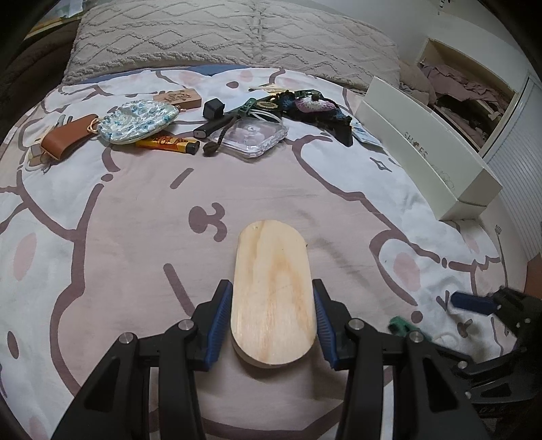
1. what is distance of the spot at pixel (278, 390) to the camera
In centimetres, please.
9.3 centimeters.
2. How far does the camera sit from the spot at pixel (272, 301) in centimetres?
9.8 centimeters.
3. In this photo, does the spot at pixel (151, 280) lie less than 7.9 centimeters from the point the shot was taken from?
No.
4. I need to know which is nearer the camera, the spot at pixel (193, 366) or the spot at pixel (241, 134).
The spot at pixel (193, 366).
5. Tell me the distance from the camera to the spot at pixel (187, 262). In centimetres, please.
12.8 centimeters.
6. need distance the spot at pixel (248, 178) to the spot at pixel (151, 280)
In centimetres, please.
12.1 centimeters.
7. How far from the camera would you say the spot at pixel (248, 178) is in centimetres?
18.6 centimeters.
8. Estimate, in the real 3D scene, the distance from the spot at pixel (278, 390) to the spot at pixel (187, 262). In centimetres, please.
9.7 centimeters.
